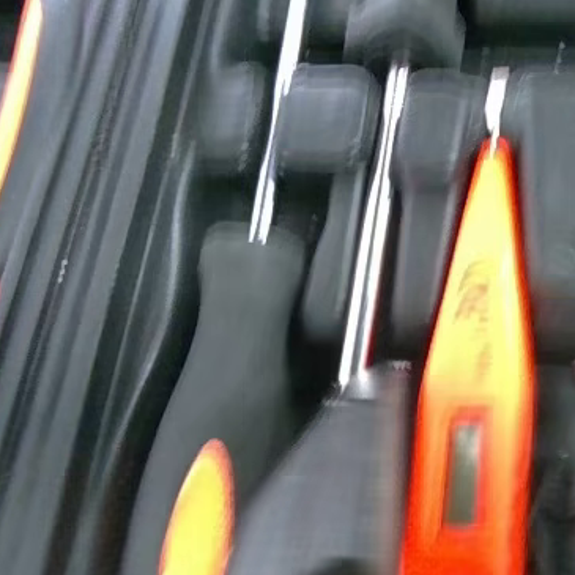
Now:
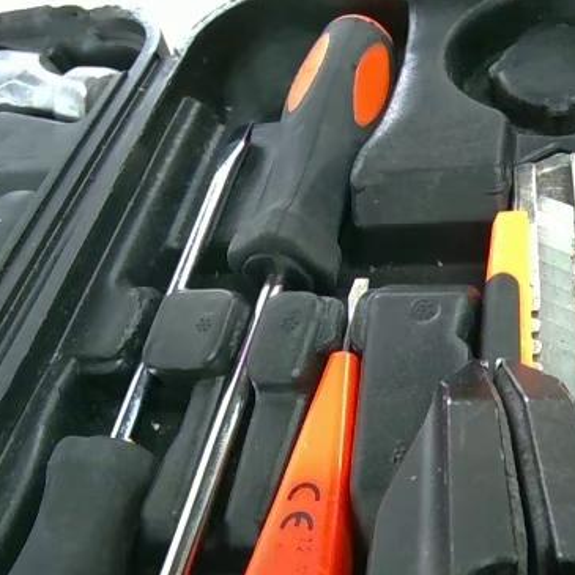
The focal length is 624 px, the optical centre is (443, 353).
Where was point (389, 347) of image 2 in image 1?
[547, 138]
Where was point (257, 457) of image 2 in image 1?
[418, 251]
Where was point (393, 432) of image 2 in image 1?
[562, 226]
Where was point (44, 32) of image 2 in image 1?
out of view
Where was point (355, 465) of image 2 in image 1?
[524, 258]
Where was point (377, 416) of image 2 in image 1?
[542, 210]
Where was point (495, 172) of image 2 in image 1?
out of view
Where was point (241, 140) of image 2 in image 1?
out of view
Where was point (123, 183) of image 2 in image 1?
out of view
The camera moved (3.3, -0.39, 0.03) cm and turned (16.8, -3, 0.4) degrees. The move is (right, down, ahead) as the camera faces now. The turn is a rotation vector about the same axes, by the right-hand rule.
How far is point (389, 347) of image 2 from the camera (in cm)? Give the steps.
In image 1: (547, 138)
Lens distortion: small
With the camera's turn undone = (547, 138) rotated by (-16.8, 3, -0.4) degrees = (574, 327)
Disparity in x = 574 - 389 = 185 px
Pixels from centre = 574 - 443 = 131 px
Depth = (focal length × move right - pixels from centre × move ahead) / disparity = (624 × 3.3 - 131 × 0.03) / 185 = (2059.2 - 3.93) / 185 = 2055.27 / 185 = 11.1 cm
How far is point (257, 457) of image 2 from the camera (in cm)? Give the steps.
In image 1: (418, 251)
Lens distortion: small
With the camera's turn undone = (418, 251) rotated by (-16.8, 3, -0.4) degrees = (451, 435)
Disparity in x = 451 - 257 = 194 px
Pixels from centre = 451 - 443 = 8 px
Depth = (focal length × move right - pixels from centre × move ahead) / disparity = (624 × 3.3 - 8 × 0.03) / 194 = (2059.2 - 0.24) / 194 = 2058.96 / 194 = 10.6 cm
